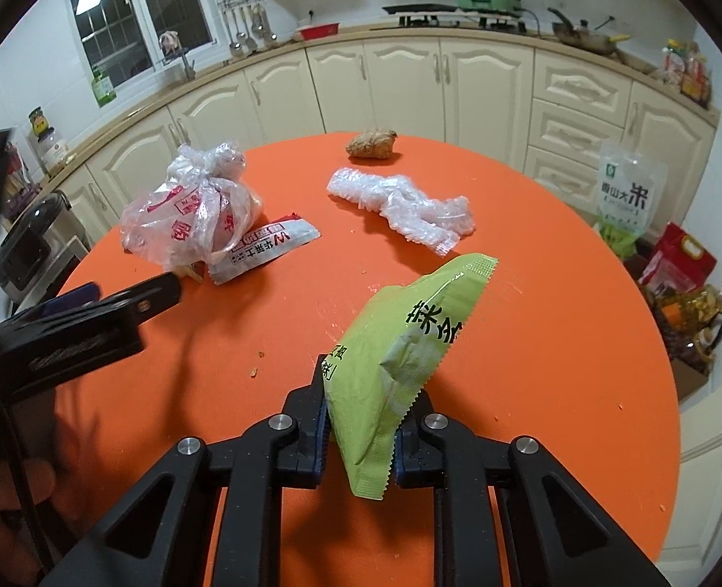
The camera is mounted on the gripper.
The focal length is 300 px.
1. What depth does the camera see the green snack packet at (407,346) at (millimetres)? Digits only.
75
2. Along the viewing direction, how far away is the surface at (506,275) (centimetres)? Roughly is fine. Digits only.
15
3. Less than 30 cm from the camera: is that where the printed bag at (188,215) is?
yes
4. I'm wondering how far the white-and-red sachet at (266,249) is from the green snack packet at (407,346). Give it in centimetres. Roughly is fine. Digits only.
14
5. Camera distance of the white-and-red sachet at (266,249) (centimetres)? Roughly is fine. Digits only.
18
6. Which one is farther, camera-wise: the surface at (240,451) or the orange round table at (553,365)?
orange round table at (553,365)
